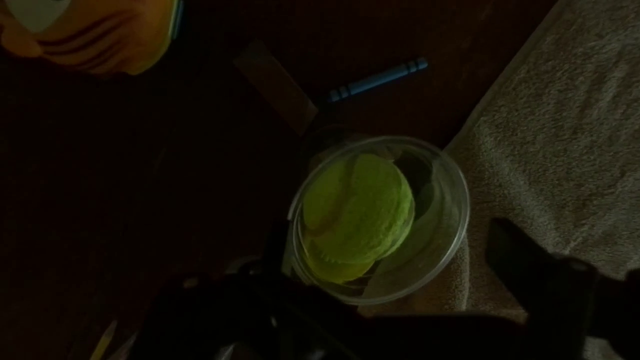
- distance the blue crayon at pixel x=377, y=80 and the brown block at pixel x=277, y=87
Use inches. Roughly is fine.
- 3 in.
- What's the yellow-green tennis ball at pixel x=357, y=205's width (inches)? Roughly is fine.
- 2 in.
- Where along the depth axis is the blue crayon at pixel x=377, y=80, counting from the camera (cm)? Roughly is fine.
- 26 cm.
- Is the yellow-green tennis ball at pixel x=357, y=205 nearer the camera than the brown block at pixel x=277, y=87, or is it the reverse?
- The yellow-green tennis ball.
